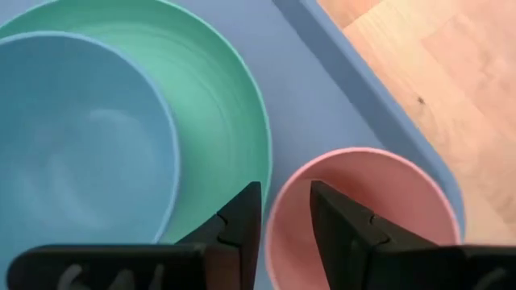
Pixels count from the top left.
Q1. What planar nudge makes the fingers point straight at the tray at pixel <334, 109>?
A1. 2.1 inches right and 0.3 inches up

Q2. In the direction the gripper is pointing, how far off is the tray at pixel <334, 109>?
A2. ~4.7 inches

